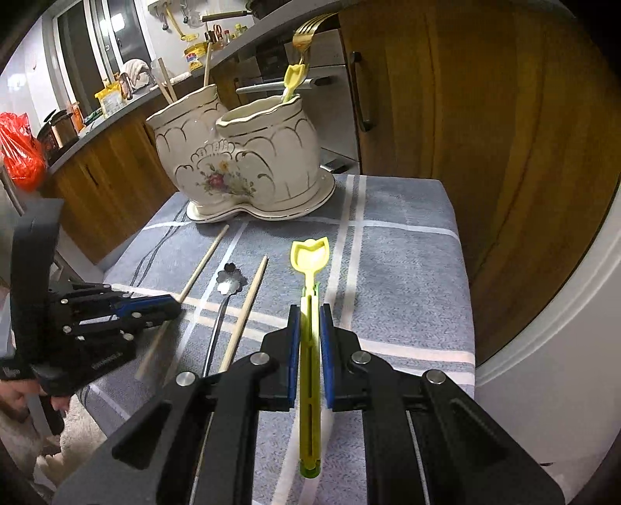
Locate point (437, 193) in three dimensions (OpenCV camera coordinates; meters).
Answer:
(0.144, -0.068, 0.232)

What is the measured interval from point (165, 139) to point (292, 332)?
0.694ft

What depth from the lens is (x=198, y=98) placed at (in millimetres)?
169

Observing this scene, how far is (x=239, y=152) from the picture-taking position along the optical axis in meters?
0.178

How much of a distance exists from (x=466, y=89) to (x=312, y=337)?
0.312 metres

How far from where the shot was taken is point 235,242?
24.5 cm

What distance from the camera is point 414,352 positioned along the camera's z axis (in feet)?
0.435

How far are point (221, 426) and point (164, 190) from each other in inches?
57.03

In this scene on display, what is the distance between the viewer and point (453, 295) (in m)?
0.152

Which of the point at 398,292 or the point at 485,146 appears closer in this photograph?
the point at 398,292

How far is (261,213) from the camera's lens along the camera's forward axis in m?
0.228

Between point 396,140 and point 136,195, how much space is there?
135.2 cm

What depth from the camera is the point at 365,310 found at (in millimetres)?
161

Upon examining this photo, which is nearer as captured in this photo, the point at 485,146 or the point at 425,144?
the point at 485,146

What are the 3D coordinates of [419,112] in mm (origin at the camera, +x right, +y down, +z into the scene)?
(161, -205, 270)

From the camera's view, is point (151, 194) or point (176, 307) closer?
point (176, 307)

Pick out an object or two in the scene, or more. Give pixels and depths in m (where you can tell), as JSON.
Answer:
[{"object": "gold fork", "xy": [306, 32]}, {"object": "yellow tulip-headed plastic utensil", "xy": [309, 256], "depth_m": 0.148}, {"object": "red bag", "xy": [19, 151]}, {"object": "blue-grey checked cloth", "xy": [408, 263], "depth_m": 0.180}, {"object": "kitchen counter", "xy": [108, 116]}, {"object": "white appliance", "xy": [562, 349]}]

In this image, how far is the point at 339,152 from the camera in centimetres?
50.9
